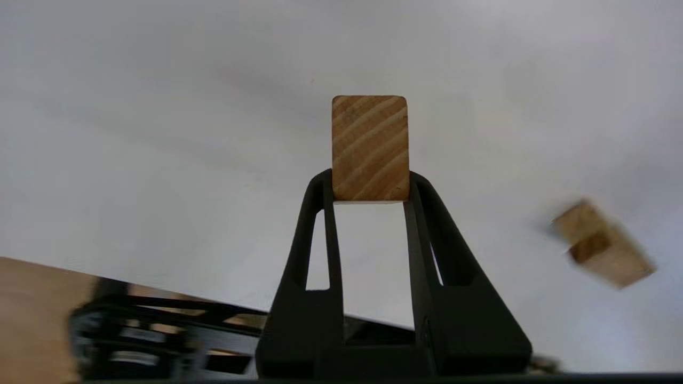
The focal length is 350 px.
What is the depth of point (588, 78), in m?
0.21
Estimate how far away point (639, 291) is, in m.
0.35
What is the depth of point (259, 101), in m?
0.21
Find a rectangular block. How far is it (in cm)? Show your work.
Pixel: (371, 171)
Opposite edges: (370, 95), (370, 200)
Apparent span = 200 - 95 = 105 px
Real span ≈ 3.2 cm
Depth = focal length · real span / apparent span = 350 · 3.2 / 105 = 10.7 cm
